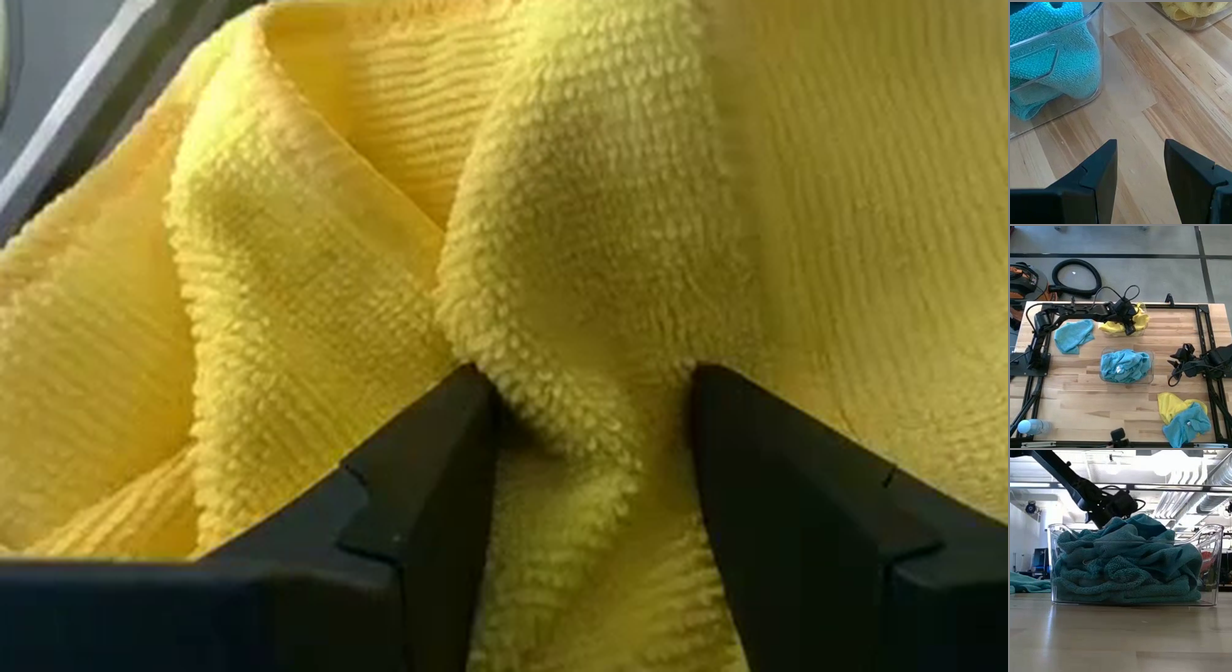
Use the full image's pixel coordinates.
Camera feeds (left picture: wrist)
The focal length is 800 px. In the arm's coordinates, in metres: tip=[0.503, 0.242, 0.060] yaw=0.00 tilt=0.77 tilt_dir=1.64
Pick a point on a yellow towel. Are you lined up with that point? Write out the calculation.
Yellow towel: at (357, 239)
Spot straight below the gripper: (603, 408)
Error right in the picture: about -0.032 m
Error up in the picture: about 0.019 m
Picture right, in the arm's axes = (cos(yaw), sin(yaw)) = (cos(0.00), sin(0.00)) = (1.000, 0.000)
Picture up, in the arm's axes = (-sin(yaw), cos(yaw)) = (0.000, 1.000)
Move = error right * picture right + error up * picture up = -0.032 * (1.000, 0.000) + 0.019 * (0.000, 1.000) = (-0.032, 0.019) m
Goal = tip + move = (0.503, 0.242) + (-0.032, 0.019) = (0.471, 0.261) m
Distance to move = sqrt((-0.032)^2 + 0.019^2) = 0.037 m
Lined up (within 0.02 m)? 0.037 >= 0.02, so no
